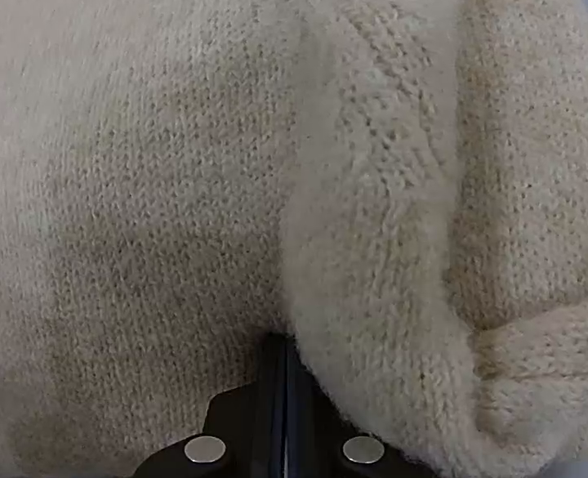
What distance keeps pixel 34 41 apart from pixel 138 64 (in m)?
0.05

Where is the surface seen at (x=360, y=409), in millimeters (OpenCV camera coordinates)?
(11, 29, 81)

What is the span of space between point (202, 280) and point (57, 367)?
42 millimetres

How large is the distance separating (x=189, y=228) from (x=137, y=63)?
0.04 m

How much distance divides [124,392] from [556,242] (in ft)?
0.31

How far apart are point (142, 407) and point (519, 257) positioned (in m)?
0.08

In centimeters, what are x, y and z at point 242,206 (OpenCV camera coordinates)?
(-1.0, -0.6, 9.8)

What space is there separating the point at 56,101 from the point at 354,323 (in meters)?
0.09

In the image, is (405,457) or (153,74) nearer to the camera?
(405,457)

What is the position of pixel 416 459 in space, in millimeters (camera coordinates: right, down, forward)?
(20, 36, 75)

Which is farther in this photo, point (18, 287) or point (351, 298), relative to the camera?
point (18, 287)

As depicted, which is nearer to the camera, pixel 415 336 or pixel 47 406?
pixel 415 336

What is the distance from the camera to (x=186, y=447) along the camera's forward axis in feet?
0.25

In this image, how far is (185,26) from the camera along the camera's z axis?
10.4 centimetres

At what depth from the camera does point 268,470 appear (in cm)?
7.4

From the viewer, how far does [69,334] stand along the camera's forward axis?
10.4cm

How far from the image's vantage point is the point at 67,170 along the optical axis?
4.01 inches

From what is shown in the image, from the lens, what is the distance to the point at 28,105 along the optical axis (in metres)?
0.11

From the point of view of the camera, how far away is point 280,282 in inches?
3.89

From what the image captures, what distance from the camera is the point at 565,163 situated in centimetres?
8.3

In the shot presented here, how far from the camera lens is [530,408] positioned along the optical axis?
7.5 centimetres
